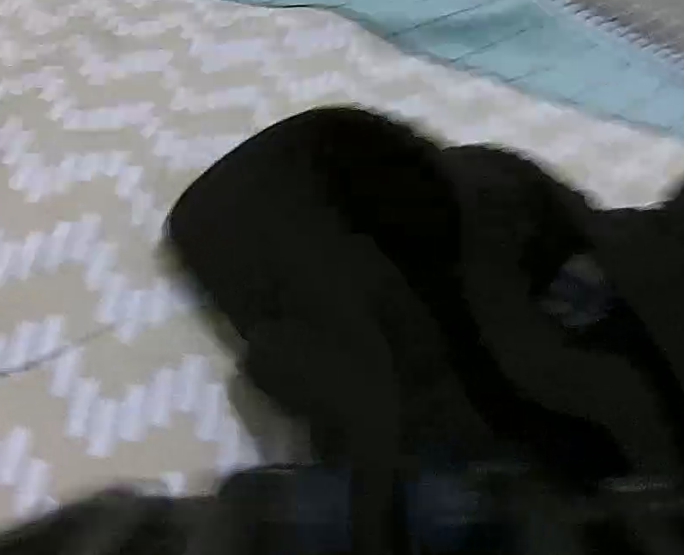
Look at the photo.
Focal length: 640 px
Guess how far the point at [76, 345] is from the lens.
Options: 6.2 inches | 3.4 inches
6.2 inches
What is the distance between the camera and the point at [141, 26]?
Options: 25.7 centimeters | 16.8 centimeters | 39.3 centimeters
25.7 centimeters
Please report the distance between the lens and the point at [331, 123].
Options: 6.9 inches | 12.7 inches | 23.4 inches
6.9 inches
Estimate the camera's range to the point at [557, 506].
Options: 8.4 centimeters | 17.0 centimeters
8.4 centimeters
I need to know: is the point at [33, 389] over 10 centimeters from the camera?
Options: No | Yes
Yes
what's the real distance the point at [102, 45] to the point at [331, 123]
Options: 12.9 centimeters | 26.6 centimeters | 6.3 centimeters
12.9 centimeters
